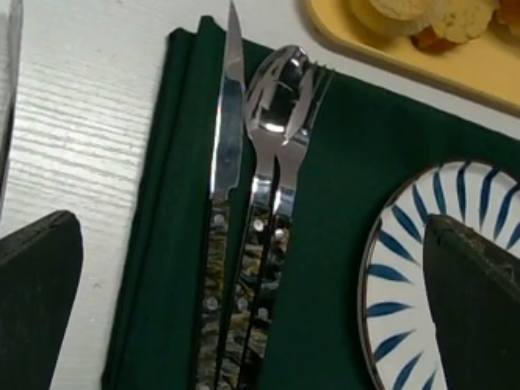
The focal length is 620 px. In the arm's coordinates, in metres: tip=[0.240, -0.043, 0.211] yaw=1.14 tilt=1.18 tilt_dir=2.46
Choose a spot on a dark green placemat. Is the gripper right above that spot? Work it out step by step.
Dark green placemat: pixel (375, 137)
Spot straight below the gripper: (63, 265)
Error right in the picture ≈ 0.192 m
Error up in the picture ≈ 0.092 m
Picture right, in the arm's axes = (cos(yaw), sin(yaw)) = (cos(1.14), sin(1.14)) = (0.418, 0.909)
Picture up, in the arm's axes = (-sin(yaw), cos(yaw)) = (-0.909, 0.418)
Move = error right * picture right + error up * picture up = 0.192 * (0.418, 0.909) + 0.092 * (-0.909, 0.418) = (-0.003, 0.213) m
Goal = tip + move = (0.240, -0.043) + (-0.003, 0.213) = (0.237, 0.170) m
Distance to move = sqrt((-0.003)^2 + 0.213^2) = 0.213 m
Lined up (within 0.02 m)? 0.213 >= 0.02, so no
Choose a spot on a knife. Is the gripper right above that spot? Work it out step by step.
Knife: pixel (226, 163)
Spot straight below the gripper: (63, 265)
Error right in the picture ≈ 0.083 m
Error up in the picture ≈ 0.060 m
Picture right, in the arm's axes = (cos(yaw), sin(yaw)) = (cos(1.14), sin(1.14)) = (0.418, 0.909)
Picture up, in the arm's axes = (-sin(yaw), cos(yaw)) = (-0.909, 0.418)
Move = error right * picture right + error up * picture up = 0.083 * (0.418, 0.909) + 0.060 * (-0.909, 0.418) = (-0.020, 0.101) m
Goal = tip + move = (0.240, -0.043) + (-0.020, 0.101) = (0.220, 0.058) m
Distance to move = sqrt((-0.020)^2 + 0.101^2) = 0.103 m
Lined up (within 0.02 m)? 0.103 >= 0.02, so no
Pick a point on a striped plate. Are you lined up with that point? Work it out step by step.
Striped plate: pixel (473, 191)
Spot straight below the gripper: (63, 265)
Error right in the picture ≈ 0.283 m
Error up in the picture ≈ 0.062 m
Picture right, in the arm's axes = (cos(yaw), sin(yaw)) = (cos(1.14), sin(1.14)) = (0.418, 0.909)
Picture up, in the arm's axes = (-sin(yaw), cos(yaw)) = (-0.909, 0.418)
Move = error right * picture right + error up * picture up = 0.283 * (0.418, 0.909) + 0.062 * (-0.909, 0.418) = (0.062, 0.283) m
Goal = tip + move = (0.240, -0.043) + (0.062, 0.283) = (0.302, 0.240) m
Distance to move = sqrt(0.062^2 + 0.283^2) = 0.290 m
Lined up (within 0.02 m)? 0.290 >= 0.02, so no
